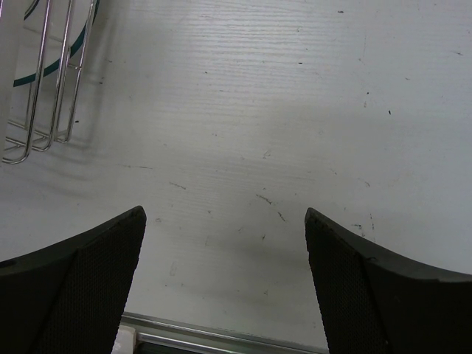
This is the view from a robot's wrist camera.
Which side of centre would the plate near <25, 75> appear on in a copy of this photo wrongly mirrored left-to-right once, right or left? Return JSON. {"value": "right"}
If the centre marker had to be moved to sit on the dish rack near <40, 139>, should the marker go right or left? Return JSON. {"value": "left"}
